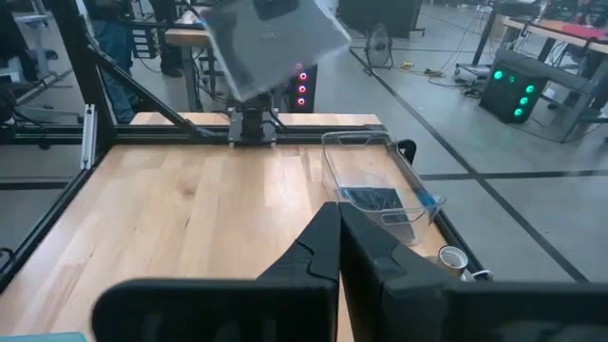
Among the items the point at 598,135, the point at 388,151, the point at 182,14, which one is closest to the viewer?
the point at 388,151

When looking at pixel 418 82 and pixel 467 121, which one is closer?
pixel 467 121

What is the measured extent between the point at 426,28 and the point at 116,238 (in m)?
5.85

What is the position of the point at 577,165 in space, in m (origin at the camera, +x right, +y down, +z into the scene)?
(2.381, -0.024, 2.633)

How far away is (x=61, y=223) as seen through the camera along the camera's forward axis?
1.780ft

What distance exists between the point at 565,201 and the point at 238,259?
2.64 metres

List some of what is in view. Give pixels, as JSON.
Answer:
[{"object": "clear tub", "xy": [374, 185]}, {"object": "case", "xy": [275, 38]}]

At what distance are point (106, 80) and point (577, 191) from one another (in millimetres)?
3048

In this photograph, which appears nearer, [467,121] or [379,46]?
[467,121]

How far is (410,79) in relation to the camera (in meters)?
4.18

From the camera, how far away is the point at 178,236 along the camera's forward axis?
54.0cm

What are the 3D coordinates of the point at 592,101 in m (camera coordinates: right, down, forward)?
(2.645, -0.616, 2.774)

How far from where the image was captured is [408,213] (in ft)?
1.98

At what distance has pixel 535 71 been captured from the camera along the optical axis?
120.52 inches

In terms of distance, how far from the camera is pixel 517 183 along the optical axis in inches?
92.04

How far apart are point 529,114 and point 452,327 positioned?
13.323 ft

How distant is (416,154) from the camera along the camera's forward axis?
8.486 feet

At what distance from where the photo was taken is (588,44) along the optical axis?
2593 millimetres
